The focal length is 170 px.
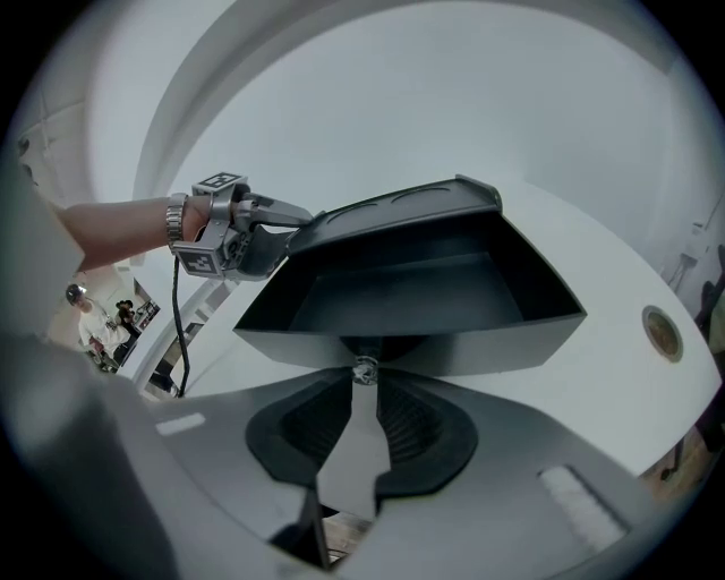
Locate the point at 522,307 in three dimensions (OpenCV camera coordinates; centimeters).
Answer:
(13.2, 1.7, 11.2)

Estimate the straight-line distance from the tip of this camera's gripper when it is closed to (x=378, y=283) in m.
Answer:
0.111

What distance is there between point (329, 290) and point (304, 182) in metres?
0.446

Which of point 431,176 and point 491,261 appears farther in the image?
point 431,176

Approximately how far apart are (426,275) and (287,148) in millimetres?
553

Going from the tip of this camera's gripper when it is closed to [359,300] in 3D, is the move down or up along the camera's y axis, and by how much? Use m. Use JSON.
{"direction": "up", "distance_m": 0.037}

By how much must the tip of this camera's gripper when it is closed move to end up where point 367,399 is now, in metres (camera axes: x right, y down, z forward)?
(0.009, 0.034, 0.011)

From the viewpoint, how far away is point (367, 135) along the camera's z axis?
0.364 meters

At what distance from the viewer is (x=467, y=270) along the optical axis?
16.7 cm

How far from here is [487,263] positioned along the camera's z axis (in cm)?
16.3

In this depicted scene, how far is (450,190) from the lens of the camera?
0.616 feet

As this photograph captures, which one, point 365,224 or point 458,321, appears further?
point 365,224

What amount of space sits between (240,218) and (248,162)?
485 mm

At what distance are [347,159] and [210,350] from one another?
55.6 centimetres

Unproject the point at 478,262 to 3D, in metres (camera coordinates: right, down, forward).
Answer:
(0.126, -0.027, 0.168)

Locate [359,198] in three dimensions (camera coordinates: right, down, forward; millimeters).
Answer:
(-15, -266, 485)

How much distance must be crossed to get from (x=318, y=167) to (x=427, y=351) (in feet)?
1.798

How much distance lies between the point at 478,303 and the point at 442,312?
0.115ft

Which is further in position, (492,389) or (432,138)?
(432,138)

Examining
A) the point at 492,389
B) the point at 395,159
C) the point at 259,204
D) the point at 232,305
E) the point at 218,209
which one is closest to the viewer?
the point at 492,389

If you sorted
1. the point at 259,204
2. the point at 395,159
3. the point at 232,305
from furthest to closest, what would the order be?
1. the point at 395,159
2. the point at 232,305
3. the point at 259,204

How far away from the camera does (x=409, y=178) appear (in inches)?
16.68

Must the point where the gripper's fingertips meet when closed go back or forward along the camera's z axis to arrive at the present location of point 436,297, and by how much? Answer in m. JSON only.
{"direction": "forward", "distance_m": 0.053}

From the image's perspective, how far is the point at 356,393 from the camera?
13.0 cm

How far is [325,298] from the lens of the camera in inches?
8.37

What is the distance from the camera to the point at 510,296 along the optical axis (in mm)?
130

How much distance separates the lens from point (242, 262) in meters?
0.208
